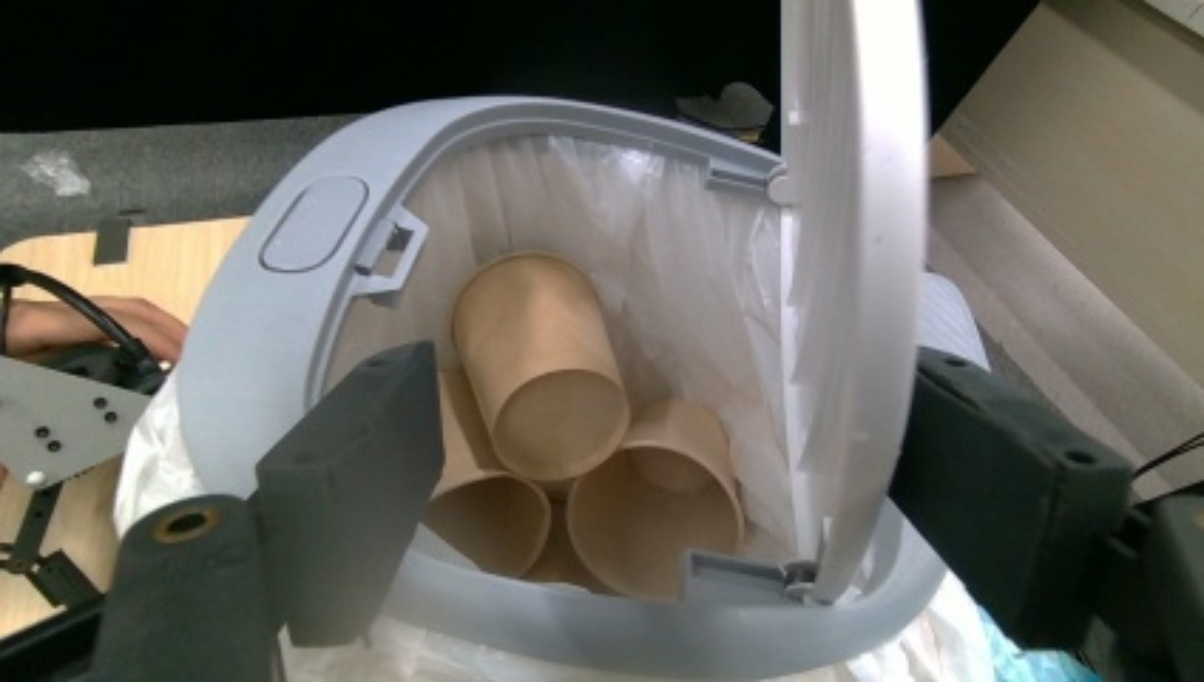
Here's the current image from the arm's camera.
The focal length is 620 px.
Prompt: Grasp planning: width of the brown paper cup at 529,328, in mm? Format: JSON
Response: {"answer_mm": 56}

